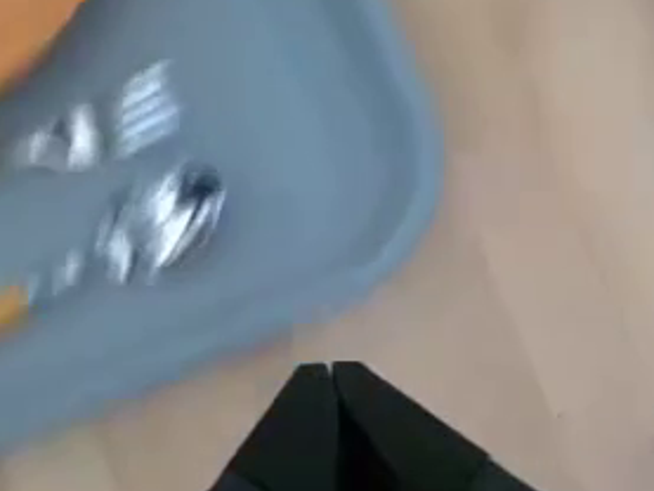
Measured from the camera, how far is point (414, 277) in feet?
1.14

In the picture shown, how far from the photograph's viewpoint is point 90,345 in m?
0.33

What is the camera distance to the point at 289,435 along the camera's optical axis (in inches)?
3.13

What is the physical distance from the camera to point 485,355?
1.135ft

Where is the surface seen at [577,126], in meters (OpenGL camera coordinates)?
(0.112, 0.054, -0.363)

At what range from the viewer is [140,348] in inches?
13.15

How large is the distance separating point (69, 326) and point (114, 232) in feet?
0.15

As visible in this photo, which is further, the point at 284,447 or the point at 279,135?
the point at 279,135

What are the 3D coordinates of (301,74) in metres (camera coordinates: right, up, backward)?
(-0.013, 0.078, -0.355)

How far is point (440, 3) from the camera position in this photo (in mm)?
366

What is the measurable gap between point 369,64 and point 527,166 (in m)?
0.09

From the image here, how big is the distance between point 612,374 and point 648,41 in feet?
0.50

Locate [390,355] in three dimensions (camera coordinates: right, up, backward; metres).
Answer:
(0.027, -0.049, -0.342)

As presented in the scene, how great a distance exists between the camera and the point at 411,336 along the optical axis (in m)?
0.34

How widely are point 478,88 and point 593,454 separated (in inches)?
6.73

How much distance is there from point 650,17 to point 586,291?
0.430ft

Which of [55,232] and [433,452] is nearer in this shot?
[433,452]

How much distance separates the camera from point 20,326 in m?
0.33

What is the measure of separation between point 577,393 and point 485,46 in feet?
0.53

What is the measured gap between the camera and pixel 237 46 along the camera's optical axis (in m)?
0.35

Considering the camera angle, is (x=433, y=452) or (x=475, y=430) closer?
(x=433, y=452)
